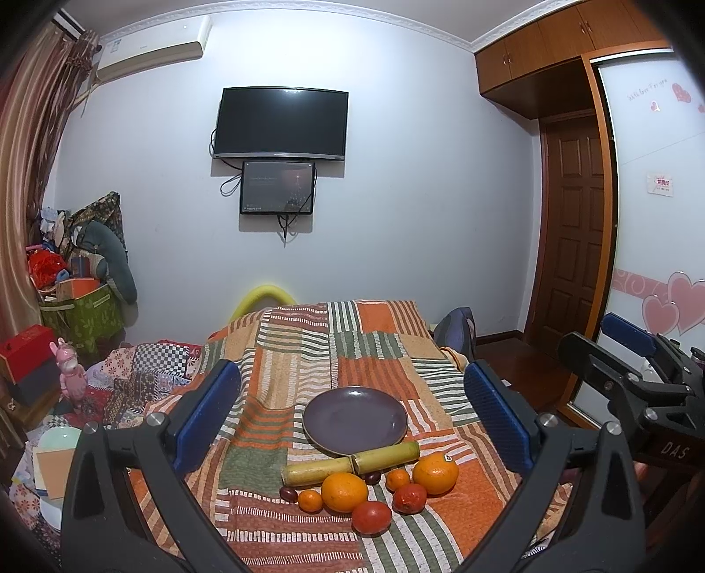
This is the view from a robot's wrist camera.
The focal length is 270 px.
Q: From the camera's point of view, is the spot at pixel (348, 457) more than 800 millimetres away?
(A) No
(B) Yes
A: A
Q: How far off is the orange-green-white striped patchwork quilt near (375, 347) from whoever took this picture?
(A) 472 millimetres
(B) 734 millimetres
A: B
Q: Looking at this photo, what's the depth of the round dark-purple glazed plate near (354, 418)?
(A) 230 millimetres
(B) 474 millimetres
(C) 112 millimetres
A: B
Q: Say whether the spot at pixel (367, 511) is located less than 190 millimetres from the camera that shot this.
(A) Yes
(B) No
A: B
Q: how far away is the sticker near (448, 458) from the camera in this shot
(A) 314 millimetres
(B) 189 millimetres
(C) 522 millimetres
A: A
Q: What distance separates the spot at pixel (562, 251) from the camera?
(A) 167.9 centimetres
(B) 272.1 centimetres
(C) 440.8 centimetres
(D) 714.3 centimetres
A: A
